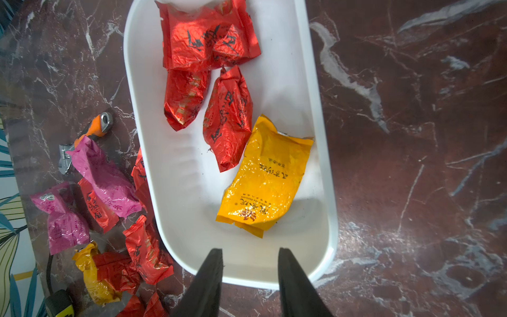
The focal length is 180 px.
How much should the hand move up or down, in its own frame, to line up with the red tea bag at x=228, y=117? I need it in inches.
up 1.8 in
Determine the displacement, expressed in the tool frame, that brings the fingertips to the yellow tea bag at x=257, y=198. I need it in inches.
right 0.3 in, down 0.8 in and forward 2.8 in
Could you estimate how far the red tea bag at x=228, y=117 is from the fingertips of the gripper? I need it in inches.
approx. 4.4 in
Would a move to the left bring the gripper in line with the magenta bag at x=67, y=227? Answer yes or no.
yes
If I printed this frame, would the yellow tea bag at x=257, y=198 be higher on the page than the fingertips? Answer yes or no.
yes
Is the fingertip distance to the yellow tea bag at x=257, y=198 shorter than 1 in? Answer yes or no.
no
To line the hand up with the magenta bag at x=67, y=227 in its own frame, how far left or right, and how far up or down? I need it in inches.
left 13.4 in and down 6.7 in
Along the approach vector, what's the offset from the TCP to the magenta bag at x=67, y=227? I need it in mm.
approx. 175 mm
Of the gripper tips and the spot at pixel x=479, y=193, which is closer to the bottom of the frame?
the gripper tips
